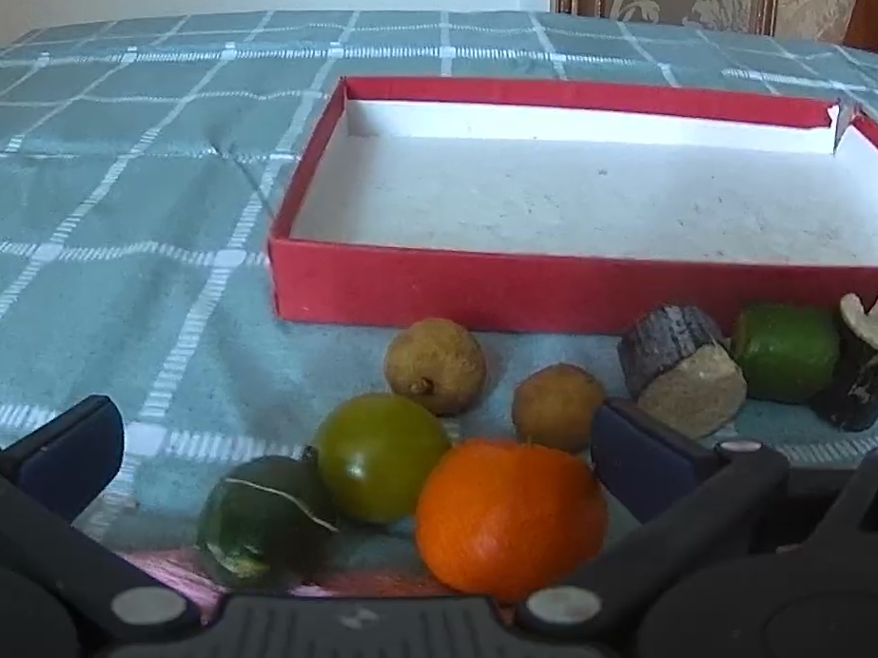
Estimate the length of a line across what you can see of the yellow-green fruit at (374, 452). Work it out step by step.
True size ≈ 3.2 cm
Endpoints: (341, 511), (405, 399)
Apparent size = √((405 − 341)² + (511 − 399)²) = 129 px
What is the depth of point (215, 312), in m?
0.259
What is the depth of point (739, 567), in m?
0.060
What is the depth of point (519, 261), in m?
0.228
